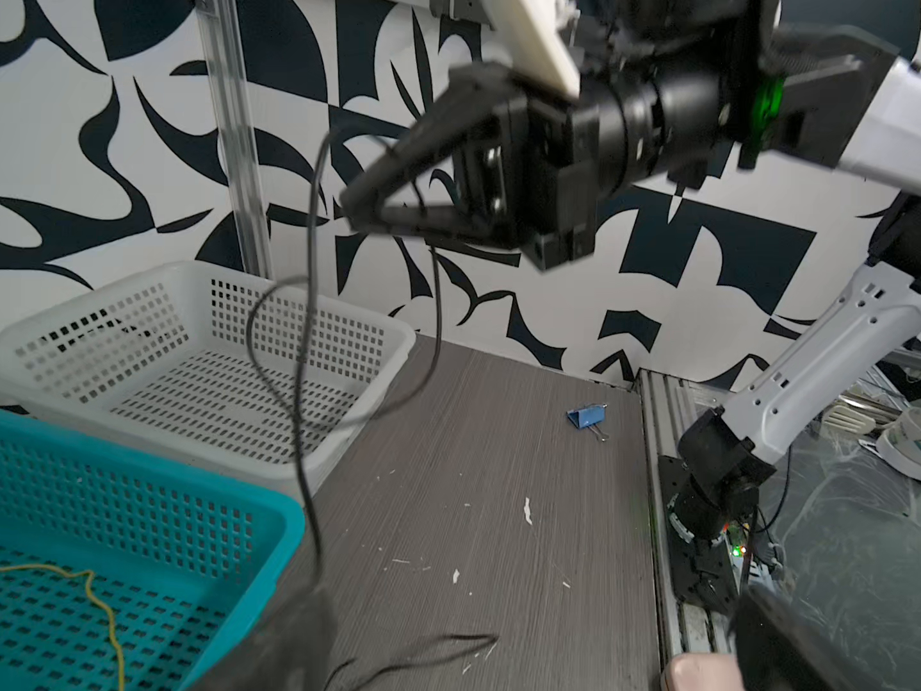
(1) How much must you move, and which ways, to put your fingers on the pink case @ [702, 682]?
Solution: 15.6 cm right, 31.0 cm down, 15.8 cm forward.
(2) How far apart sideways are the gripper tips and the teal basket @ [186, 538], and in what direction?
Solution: 28.5 cm left.
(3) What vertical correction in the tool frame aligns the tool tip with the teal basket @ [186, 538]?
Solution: 19.3 cm down.
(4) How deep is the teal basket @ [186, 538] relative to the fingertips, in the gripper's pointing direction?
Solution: 20.0 cm.
